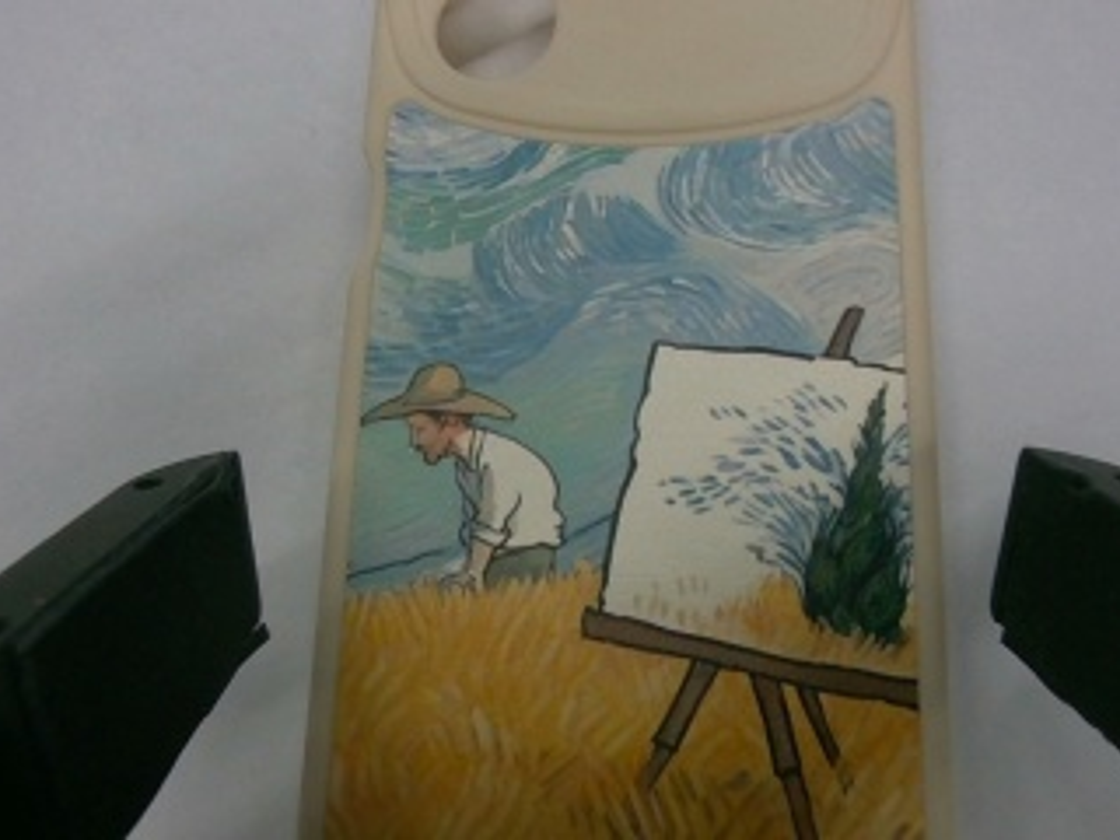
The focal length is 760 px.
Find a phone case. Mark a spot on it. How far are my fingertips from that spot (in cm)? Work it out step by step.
Where the fingertips would meet: at (628, 470), depth ≈ 11.4 cm
Phone case: at (631, 649), depth ≈ 10.0 cm
Forward = object depth - fingertip depth = 10.0 - 11.4 = -1.4 cm
Right of the fingertips ≈ -0.1 cm
Down from the fingertips ≈ 2.3 cm
Total distance = √(forward² + right² + down²) = √((-1.4)² + (-0.1)² + 2.3²) = 2.7 cm
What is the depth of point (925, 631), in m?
0.102
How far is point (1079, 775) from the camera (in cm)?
9.9
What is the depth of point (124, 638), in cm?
6.4
